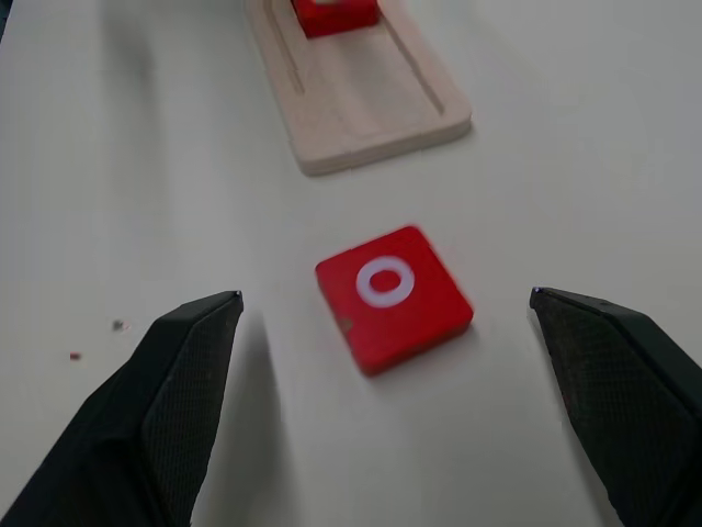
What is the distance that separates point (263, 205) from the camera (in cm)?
15.4

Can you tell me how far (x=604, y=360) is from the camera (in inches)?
2.96

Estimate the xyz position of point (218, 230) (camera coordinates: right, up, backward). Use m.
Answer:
(-0.043, 0.011, -0.147)

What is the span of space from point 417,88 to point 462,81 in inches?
0.76

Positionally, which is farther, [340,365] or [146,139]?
[146,139]

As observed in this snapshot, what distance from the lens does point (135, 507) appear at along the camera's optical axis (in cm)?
5.9

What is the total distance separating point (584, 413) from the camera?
3.19 inches

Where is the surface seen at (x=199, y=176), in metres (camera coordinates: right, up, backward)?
(-0.055, 0.033, -0.162)

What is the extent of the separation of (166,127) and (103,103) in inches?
1.42

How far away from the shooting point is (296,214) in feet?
0.495

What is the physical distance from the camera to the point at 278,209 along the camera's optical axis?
153 millimetres

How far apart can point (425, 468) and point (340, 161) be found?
10.6 centimetres

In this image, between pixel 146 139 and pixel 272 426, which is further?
pixel 146 139

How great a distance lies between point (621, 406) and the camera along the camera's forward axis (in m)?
0.070

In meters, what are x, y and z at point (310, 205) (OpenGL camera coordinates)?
(-0.012, 0.020, -0.153)

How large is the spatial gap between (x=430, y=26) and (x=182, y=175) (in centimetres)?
13.2

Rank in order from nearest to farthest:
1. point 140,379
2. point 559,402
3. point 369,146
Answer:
point 140,379
point 559,402
point 369,146

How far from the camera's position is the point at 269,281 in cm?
13.2

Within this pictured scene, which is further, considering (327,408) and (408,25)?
(408,25)

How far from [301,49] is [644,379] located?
0.605 ft

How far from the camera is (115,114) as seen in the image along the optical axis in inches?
7.22

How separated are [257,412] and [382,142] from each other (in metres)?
0.103

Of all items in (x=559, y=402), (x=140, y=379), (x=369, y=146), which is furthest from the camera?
(x=369, y=146)
